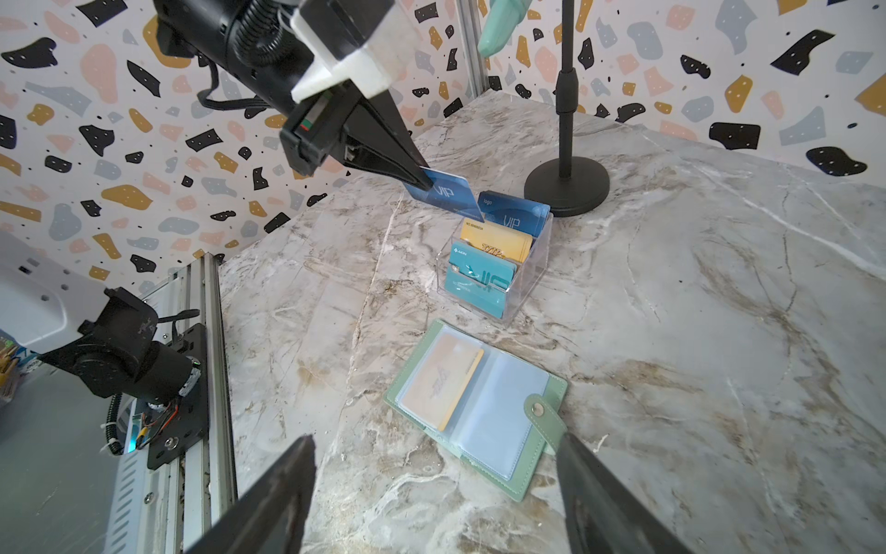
1. Give me the side offset to the card holder seen at (x=546, y=421), measured from the fingertips. Answer in metres. Return JSON. Positive means right.
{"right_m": 0.091}
2. In this wrist-cam shot, is the dark blue card seen at (x=448, y=194) on the left or the right side of the fingers? Return JSON.
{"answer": "right"}
3. distance left right from fingers to the golden card seen at (x=441, y=379)? Answer in metres. Return JSON. Use signs: + is right.
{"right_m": 0.008}
4. Compute the up-down displacement of the dark blue card seen at (x=448, y=194) from the gripper's pointing axis in the tool frame. Answer in metres. Return JSON. Count up as positive.
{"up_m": 0.026}
5. tcp to the dark blue card seen at (x=448, y=194) along the approach axis, how far
Answer in metres. Return JSON.
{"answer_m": 0.197}
6. How far should the end effector advance along its axis to be level with the golden card seen at (x=441, y=379)? Answer in metres. Return JSON.
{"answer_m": 0.178}
